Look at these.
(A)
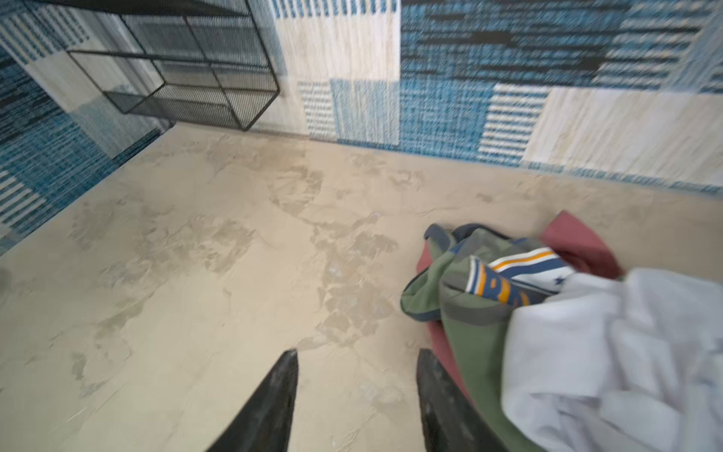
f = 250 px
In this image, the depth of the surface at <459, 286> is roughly 187 mm.
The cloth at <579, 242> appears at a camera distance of 272 mm.
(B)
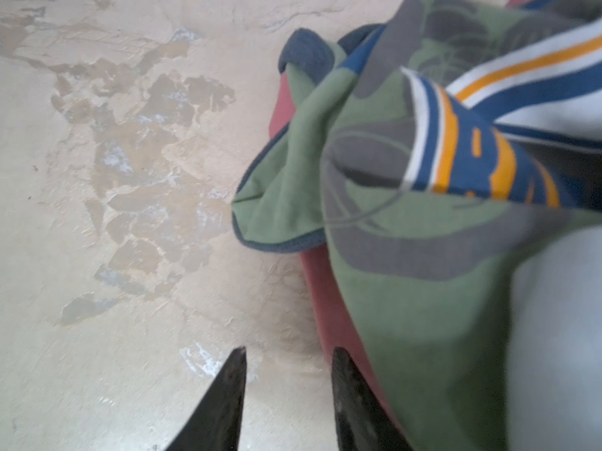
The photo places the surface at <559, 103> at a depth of 70 mm.
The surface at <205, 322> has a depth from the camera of 147 mm.
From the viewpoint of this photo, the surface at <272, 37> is 191 mm away.
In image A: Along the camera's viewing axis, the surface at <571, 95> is 342 mm out.
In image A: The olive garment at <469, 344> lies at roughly 176 mm from the camera.
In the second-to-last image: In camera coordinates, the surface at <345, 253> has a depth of 347 mm.
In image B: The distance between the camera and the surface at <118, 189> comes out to 159 mm.
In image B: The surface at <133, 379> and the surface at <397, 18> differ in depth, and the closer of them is the surface at <397, 18>.
